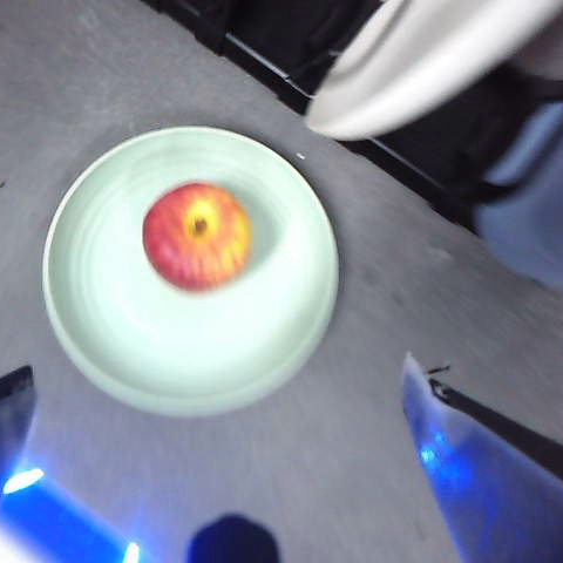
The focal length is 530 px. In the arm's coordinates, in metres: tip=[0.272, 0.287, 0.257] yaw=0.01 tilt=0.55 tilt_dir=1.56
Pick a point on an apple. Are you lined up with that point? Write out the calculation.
Apple: pixel (196, 228)
Spot straight below the gripper: (217, 377)
Error right in the image ≈ -0.014 m
Error up in the image ≈ 0.088 m
Image right, in the arm's axes = (cos(yaw), sin(yaw)) = (cos(0.01), sin(0.01)) = (1.000, 0.010)
Image up, in the arm's axes = (-sin(yaw), cos(yaw)) = (-0.010, 1.000)
Move = error right × image right + error up × image up = -0.014 × (1.000, 0.010) + 0.088 × (-0.010, 1.000) = (-0.015, 0.088) m
Target = tip + move = (0.272, 0.287) + (-0.015, 0.088) = (0.257, 0.375) m
Distance to move = √((-0.015)² + 0.088²) = 0.089 m
Lined up (within 0.02 m)? 0.089 ≥ 0.02, so no
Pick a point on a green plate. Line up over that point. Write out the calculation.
Green plate: pixel (173, 351)
Spot straight below the gripper: (217, 377)
Error right in the image ≈ -0.031 m
Error up in the image ≈ 0.017 m
Image right, in the arm's axes = (cos(yaw), sin(yaw)) = (cos(0.01), sin(0.01)) = (1.000, 0.010)
Image up, in the arm's axes = (-sin(yaw), cos(yaw)) = (-0.010, 1.000)
Move = error right × image right + error up × image up = -0.031 × (1.000, 0.010) + 0.017 × (-0.010, 1.000) = (-0.031, 0.017) m
Target = tip + move = (0.272, 0.287) + (-0.031, 0.017) = (0.241, 0.304) m
Distance to move = √((-0.031)² + 0.017²) = 0.035 m
Lined up already (within 0.02 m)? 0.035 ≥ 0.02, so no
